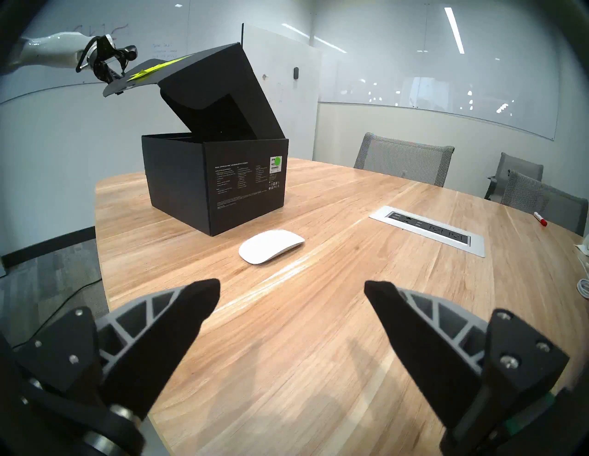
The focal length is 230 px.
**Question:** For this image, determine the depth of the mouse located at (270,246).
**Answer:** Around 13.1 in.

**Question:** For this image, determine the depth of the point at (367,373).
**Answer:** Around 7.1 in.

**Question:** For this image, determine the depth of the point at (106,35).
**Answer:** Around 13.6 in.

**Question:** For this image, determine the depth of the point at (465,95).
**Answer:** Around 73.1 in.

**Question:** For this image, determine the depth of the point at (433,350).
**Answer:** Around 2.4 in.

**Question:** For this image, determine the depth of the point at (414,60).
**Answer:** Around 80.7 in.

